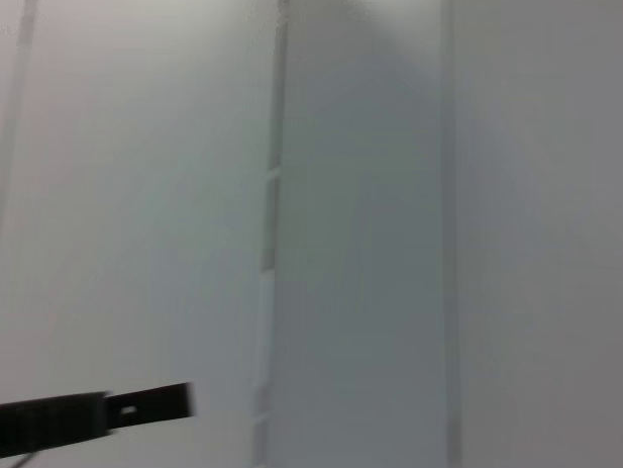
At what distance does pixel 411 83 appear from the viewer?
78.0 cm

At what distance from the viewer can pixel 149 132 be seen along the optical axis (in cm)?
89.8

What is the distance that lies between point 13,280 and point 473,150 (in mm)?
581

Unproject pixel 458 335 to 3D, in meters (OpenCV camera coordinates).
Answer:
(0.160, 0.110, 0.666)

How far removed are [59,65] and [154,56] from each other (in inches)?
5.39

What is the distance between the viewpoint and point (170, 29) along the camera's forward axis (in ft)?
3.005

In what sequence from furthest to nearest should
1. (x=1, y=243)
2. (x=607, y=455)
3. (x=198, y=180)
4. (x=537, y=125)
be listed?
(x=198, y=180), (x=1, y=243), (x=537, y=125), (x=607, y=455)

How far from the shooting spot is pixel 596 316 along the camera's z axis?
0.547 m

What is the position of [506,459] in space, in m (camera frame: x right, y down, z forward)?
(0.190, 0.220, 0.601)

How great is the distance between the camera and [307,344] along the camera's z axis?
34.74 inches

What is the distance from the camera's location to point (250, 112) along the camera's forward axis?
99.4 cm

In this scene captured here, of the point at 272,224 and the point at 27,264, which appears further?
the point at 272,224

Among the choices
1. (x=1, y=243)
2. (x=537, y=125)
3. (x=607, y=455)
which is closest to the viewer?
(x=607, y=455)

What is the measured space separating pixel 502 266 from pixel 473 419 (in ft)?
0.532

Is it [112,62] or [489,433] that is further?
[112,62]

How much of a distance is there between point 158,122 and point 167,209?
12.9cm

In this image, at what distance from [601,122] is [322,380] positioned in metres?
0.481

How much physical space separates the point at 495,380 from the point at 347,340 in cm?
23.4

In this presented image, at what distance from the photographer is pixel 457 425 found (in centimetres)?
65.2

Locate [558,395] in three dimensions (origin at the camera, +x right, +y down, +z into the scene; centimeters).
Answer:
(22.7, 14.8, 56.6)

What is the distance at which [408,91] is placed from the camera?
783mm

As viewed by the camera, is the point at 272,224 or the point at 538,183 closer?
the point at 538,183

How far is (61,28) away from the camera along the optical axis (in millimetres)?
829
